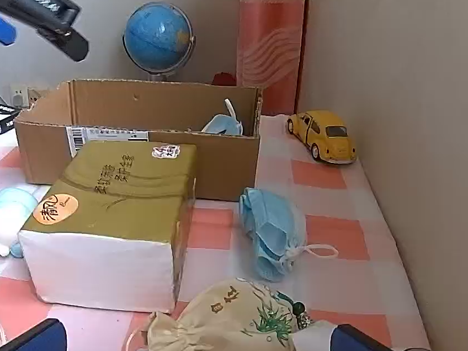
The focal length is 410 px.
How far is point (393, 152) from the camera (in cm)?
34.8
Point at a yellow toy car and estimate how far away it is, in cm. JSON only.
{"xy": [323, 131], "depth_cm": 43.1}
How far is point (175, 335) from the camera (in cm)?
20.4
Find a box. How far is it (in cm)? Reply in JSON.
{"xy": [163, 111], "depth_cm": 45.6}
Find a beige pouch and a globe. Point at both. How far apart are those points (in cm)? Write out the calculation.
Beige pouch: at (240, 325), depth ≈ 21.5 cm
Globe: at (157, 39), depth ≈ 106.4 cm
Difference across the image ≈ 60.1 cm
Depth difference = 106.4 − 21.5 = 84.9 cm
Straight-line distance = √(difference across the image² + depth difference²) = √(60.1² + 84.9²) = 104.0 cm
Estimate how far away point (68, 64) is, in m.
1.32
